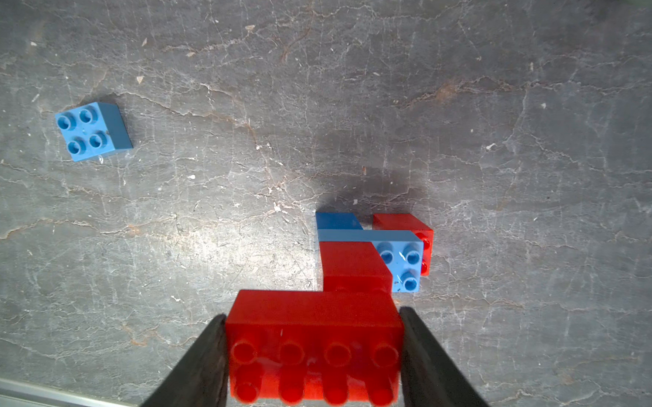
Query: Tell me the distance from the camera to the spot at x=521, y=58.
Options: 14.8 inches | 3.9 inches | 7.6 inches
Result: 7.6 inches
Query: From this vantage point, how far off is the spot at x=396, y=347?
Options: 3.5 inches | 5.8 inches
Result: 3.5 inches
Query: camera to the spot at x=444, y=362 distance pls
Options: 2.0 inches | 2.9 inches
Result: 2.9 inches
Query: For this image, determine the depth of the spot at x=436, y=376.
Options: 2.7 inches | 4.7 inches
Result: 2.7 inches
Query: Could you estimate how far the spot at x=529, y=199 is from the camera?
Options: 8.6 inches | 4.7 inches | 28.6 inches | 15.7 inches
Result: 8.6 inches
Query: What's the distance to the spot at x=498, y=128 from the camera position?
Options: 4.3 inches | 8.0 inches | 2.3 inches
Result: 8.0 inches
Query: I want to know how far the spot at x=218, y=184 is from the camera.
Options: 7.6 inches | 15.5 inches
Result: 7.6 inches
Query: Taking depth into account, what's the distance between the spot at x=498, y=128 and the spot at x=218, y=184?
Options: 14.3 inches | 8.9 inches
Result: 8.9 inches
